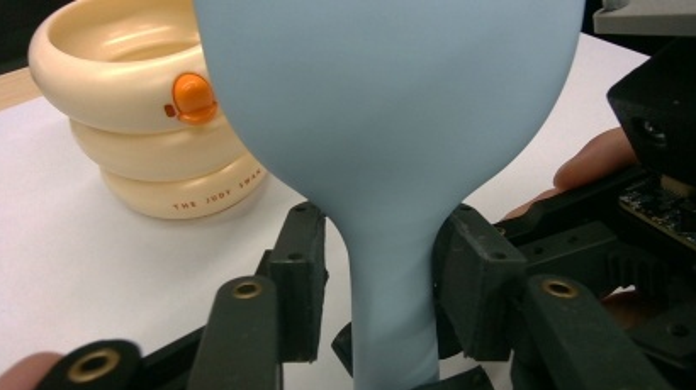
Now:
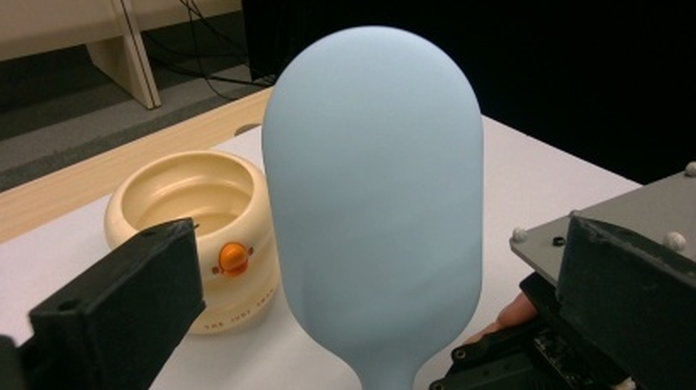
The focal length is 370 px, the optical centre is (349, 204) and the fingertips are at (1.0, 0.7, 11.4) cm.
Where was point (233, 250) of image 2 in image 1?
[191, 82]
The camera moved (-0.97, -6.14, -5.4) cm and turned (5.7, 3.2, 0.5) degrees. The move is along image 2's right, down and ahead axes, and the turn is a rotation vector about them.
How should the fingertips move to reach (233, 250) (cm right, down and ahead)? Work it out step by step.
Same point in image 1: (191, 82)
Lens distortion: small
Without the rotation = (191, 82) rotated by (-5.7, -3.2, -0.5) degrees = (170, 121)
Shift in y = 121 - 250 = -129 px
Pixels from centre = 121 - 204 = -83 px
Depth = (focal length · move down - pixels from centre · move ahead) / shift = (370 · (-6.14) - (-83) · (-5.4)) / (-129) = (-2271.8 - 448.2) / (-129) = -2720 / (-129) = 21.1 cm
Right of the camera = (x - centre x) · depth / focal length = (233 - 349) · 21.1 / 370 = -6.6 cm
Down from the camera = (y - centre y) · depth / focal length = (250 - 204) · 21.1 / 370 = 2.6 cm
From the fingertips = (right, down, depth) - fingertips = (-6.6, 2.6, 21.1) - (1.0, 0.7, 11.4) = (-7.6, 1.9, 9.7) cm
Between the fingers? no
